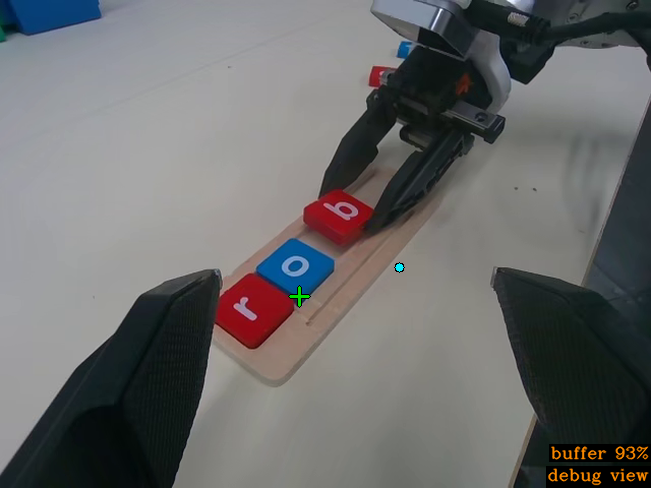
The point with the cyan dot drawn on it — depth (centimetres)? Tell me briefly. About 22.1 centimeters.
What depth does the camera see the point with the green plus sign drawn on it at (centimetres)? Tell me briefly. 19.5 centimeters.
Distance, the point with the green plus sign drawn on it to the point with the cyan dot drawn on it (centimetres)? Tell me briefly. approx 6.0 centimeters
